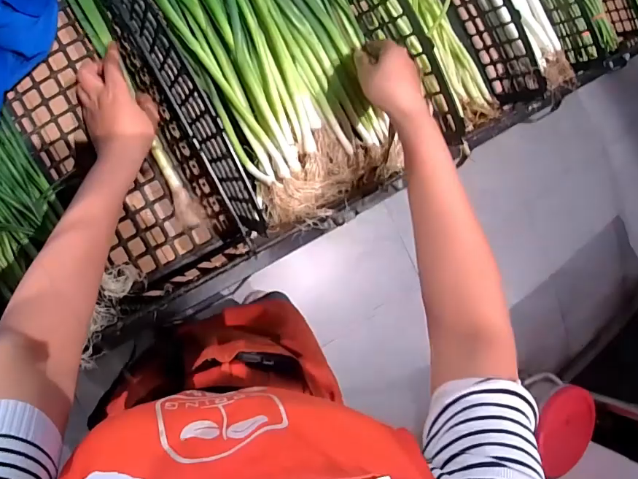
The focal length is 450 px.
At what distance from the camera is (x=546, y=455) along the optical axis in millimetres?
1252

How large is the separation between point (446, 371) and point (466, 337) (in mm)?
33

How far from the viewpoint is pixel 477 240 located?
37.3cm

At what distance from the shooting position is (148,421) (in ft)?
0.881

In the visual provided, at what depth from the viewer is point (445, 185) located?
386 millimetres

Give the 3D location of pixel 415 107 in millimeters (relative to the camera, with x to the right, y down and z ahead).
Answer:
(95, -122, 401)

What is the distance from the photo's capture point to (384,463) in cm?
25.0

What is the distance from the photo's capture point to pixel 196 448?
244 millimetres

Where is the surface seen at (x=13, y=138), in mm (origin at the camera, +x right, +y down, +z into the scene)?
(-335, -126, 412)

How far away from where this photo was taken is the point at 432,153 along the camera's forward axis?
0.392m

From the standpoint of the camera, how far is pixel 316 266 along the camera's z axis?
5.746ft

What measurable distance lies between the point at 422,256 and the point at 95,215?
0.972 feet

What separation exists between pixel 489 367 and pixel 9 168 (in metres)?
0.517

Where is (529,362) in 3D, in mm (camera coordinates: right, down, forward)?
(1056, 539, 1945)

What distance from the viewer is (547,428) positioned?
51.42 inches
